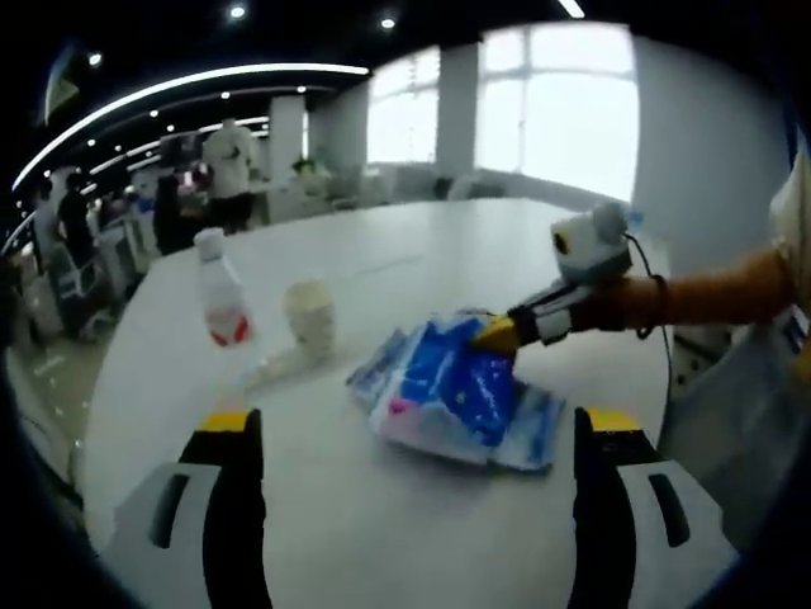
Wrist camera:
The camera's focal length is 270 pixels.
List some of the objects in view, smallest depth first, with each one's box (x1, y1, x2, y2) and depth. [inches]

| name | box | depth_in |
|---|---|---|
| clear plastic bottle | [194, 228, 256, 348] | 8.5 |
| paper cup | [284, 280, 336, 362] | 11.4 |
| office chair | [446, 173, 506, 200] | 109.1 |
| office chair | [326, 173, 361, 212] | 110.9 |

